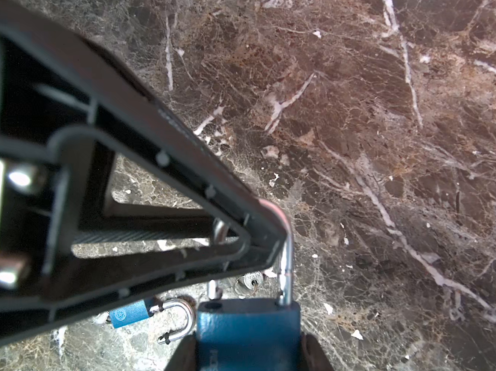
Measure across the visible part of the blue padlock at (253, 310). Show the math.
Actual size ≈ 3.5 cm
Endpoints: (198, 310), (300, 310)
Apparent size = 300 - 198 = 102 px
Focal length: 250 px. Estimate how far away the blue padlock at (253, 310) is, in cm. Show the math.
Depth = focal length · actual size / apparent size = 250 · 3.5 / 102 = 8.6 cm
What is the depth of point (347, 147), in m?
0.23
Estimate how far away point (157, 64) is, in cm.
27.1
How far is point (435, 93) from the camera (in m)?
0.23
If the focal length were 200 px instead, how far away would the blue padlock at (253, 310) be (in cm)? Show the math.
Depth = focal length · actual size / apparent size = 200 · 3.5 / 102 = 6.9 cm
